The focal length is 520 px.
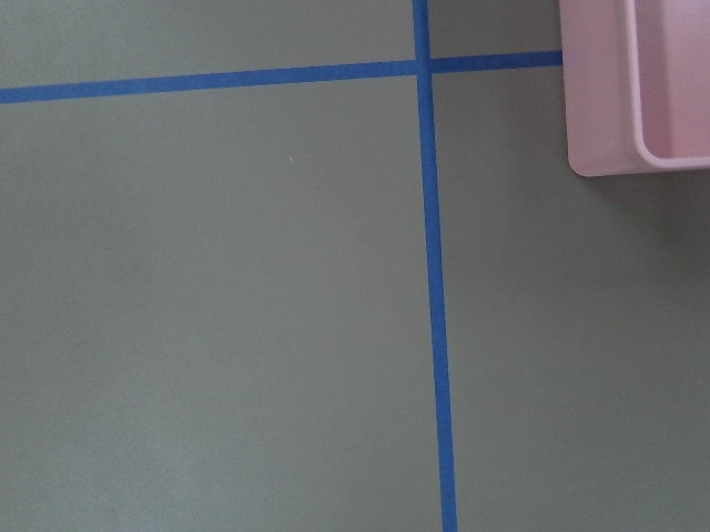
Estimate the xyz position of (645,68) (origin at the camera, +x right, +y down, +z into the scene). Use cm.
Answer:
(18.8, -13.1, 33.4)

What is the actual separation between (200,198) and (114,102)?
85mm

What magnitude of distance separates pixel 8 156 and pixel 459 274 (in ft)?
1.022

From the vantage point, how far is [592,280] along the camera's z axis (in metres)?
0.342

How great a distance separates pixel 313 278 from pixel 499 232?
127 mm

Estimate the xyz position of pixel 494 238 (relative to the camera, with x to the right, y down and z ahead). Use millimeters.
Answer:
(92, -20, 342)

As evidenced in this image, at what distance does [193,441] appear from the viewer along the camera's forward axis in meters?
0.350

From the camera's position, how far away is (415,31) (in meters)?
0.337

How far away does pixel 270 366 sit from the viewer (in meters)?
0.347

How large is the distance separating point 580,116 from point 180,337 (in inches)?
11.37

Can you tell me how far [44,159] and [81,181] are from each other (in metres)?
0.029

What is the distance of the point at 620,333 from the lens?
0.344 meters

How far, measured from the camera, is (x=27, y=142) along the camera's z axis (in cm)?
34.3

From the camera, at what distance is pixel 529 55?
0.336 m

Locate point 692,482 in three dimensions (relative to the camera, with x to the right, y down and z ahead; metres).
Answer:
(0.229, 0.145, 0.347)

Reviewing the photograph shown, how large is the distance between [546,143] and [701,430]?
220mm

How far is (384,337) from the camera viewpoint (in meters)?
0.346

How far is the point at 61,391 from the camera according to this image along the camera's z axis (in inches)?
13.77
